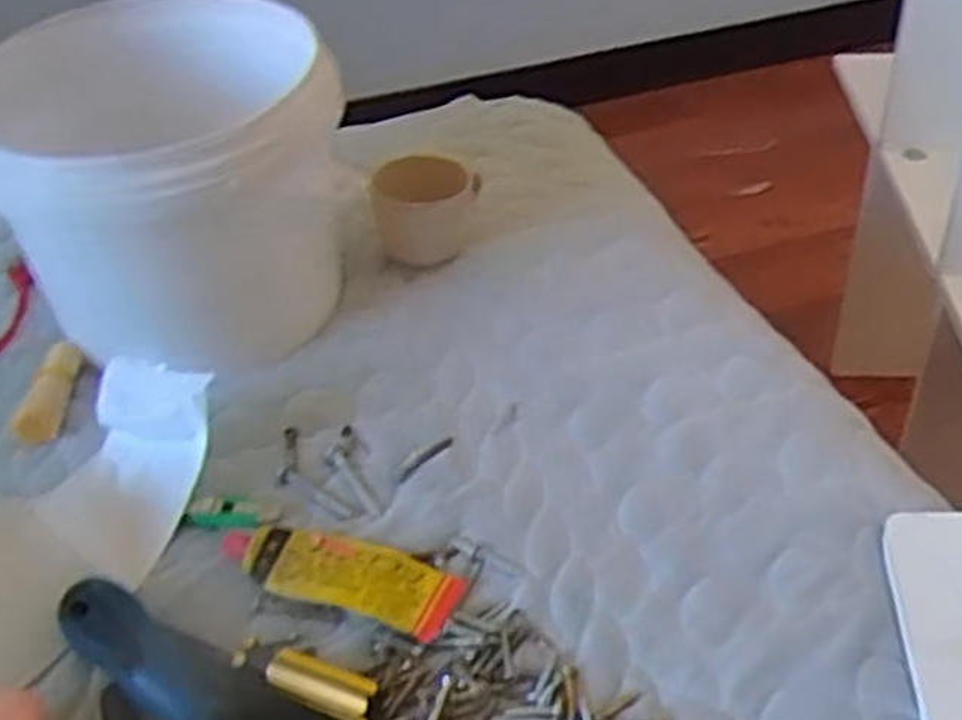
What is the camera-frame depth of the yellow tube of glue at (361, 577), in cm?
48.8
